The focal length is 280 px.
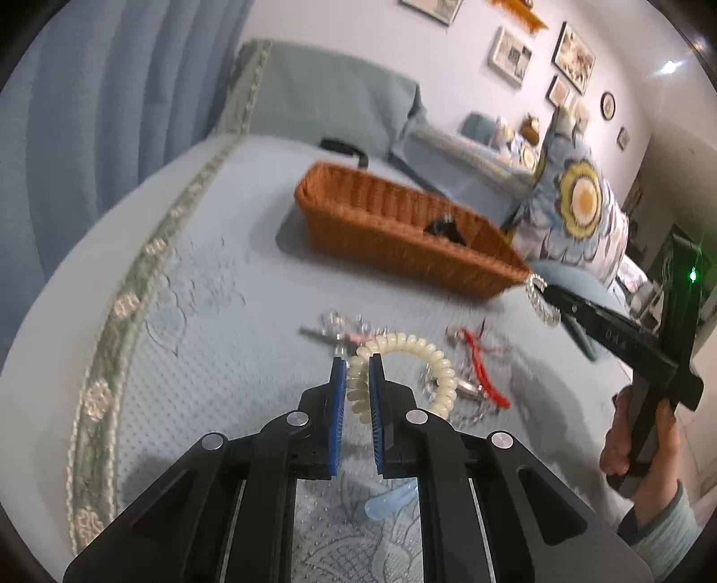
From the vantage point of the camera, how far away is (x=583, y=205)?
0.427 metres

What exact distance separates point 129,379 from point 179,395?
39mm

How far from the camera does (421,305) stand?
27.6 cm

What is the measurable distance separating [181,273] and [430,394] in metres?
0.230

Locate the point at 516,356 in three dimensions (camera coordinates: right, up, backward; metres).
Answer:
(0.171, -0.065, -0.260)

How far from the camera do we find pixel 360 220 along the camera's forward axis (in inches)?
9.28

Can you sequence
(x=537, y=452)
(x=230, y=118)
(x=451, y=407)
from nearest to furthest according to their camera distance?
1. (x=451, y=407)
2. (x=537, y=452)
3. (x=230, y=118)

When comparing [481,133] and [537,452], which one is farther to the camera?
[481,133]

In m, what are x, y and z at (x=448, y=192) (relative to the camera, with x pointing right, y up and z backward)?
(0.269, 0.313, -0.754)

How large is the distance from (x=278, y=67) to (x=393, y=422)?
123.3 centimetres

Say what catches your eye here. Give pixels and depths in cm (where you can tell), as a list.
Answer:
- red clip (482, 368): 22.4 cm
- pale blue clip (388, 500): 12.3 cm
- basket (403, 242): 24.9 cm
- cream spiral band (417, 350)
- clear band (540, 303)

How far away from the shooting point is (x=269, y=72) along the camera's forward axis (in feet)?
2.575

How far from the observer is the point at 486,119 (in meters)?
1.154

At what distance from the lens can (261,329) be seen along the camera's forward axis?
19.1cm

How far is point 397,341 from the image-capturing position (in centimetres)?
14.4

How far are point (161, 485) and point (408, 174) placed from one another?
1074mm

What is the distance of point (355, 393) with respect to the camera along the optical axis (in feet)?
0.390

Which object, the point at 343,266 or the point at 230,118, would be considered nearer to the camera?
the point at 343,266
